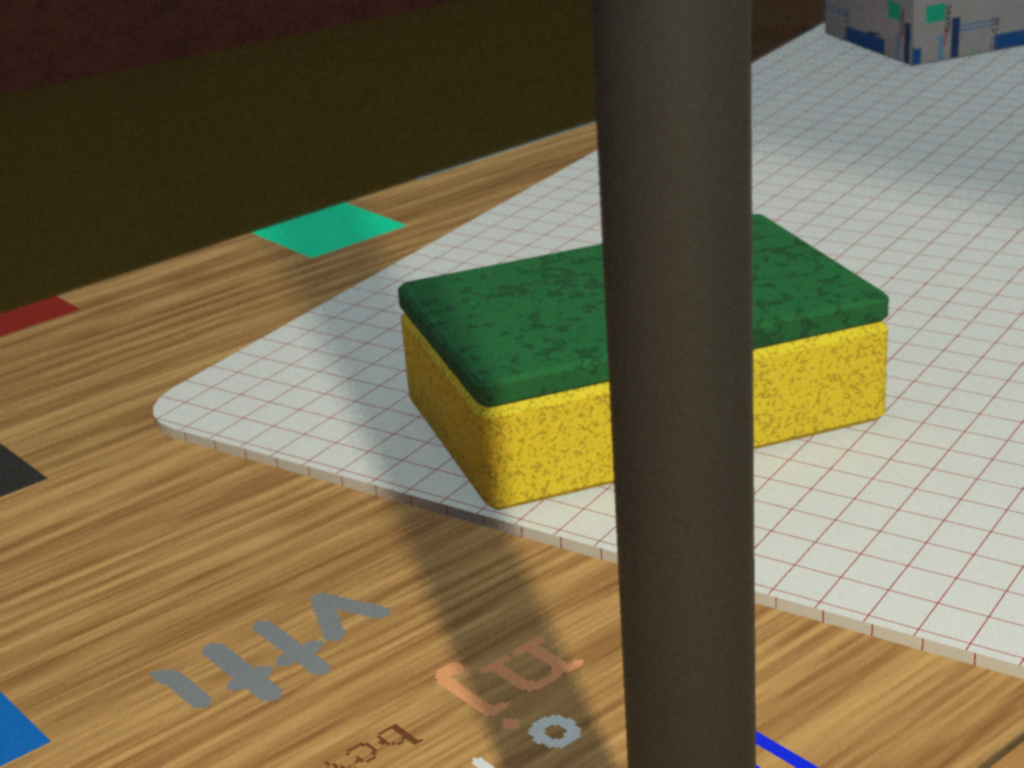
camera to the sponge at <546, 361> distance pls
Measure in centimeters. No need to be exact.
33 cm.
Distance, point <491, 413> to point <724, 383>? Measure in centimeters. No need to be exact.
Approximately 17 cm.
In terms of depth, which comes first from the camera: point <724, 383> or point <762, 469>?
Point <724, 383> is in front.
